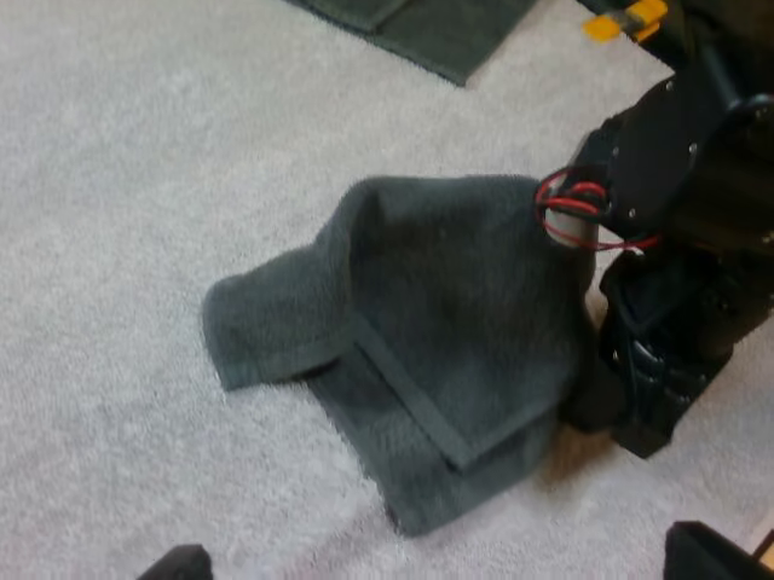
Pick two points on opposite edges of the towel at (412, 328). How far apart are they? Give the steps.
True size ≈ 17.8 cm
Edge pixels: (333, 216), (519, 478)
Size in the image = sqrt((519 - 333)^2 + (478 - 216)^2) = 321 px
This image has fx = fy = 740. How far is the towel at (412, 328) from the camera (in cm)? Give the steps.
Distance = focal length * true size / size in the image = 740 * 17.8 / 321 = 41.0 cm
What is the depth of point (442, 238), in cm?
41.7
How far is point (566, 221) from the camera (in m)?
0.328
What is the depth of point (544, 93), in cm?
58.2
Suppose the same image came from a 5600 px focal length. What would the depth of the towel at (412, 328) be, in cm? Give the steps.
Distance = focal length * true size / size in the image = 5600 * 17.8 / 321 = 310.5 cm
